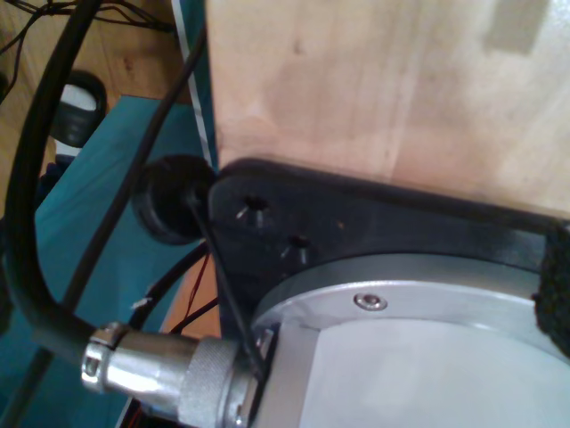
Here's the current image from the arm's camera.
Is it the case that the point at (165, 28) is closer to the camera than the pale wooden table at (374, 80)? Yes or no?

no

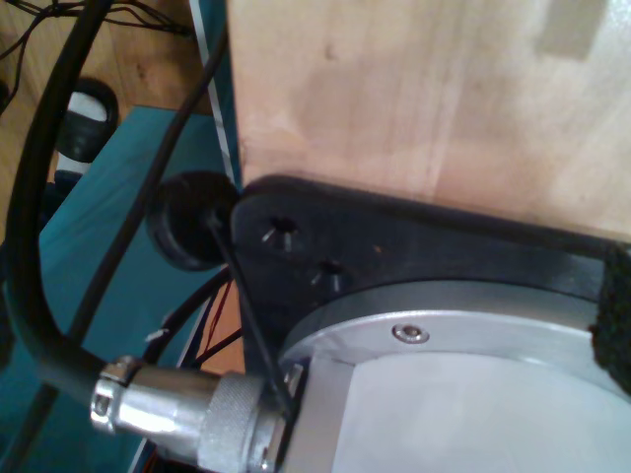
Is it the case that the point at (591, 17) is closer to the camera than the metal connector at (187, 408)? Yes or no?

yes

